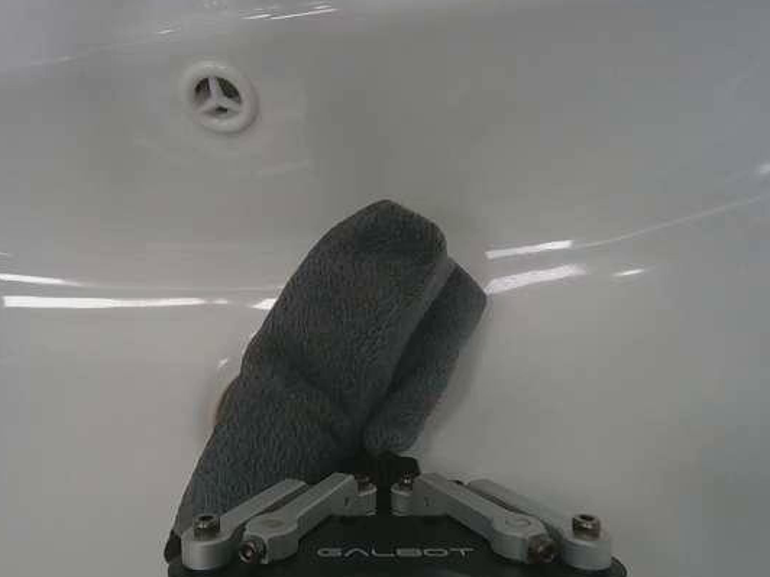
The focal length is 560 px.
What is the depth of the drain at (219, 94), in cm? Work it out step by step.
Actual span ≈ 2.5 cm
Opposite edges: (207, 62), (234, 132)
Apparent span = √((234 - 207)² + (132 - 62)²) = 75 px
Depth = focal length × actual span / apparent span = 560 × 2.5 / 75 = 18.7 cm
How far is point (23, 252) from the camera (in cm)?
26.0
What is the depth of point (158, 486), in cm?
25.4
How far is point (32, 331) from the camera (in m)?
0.27
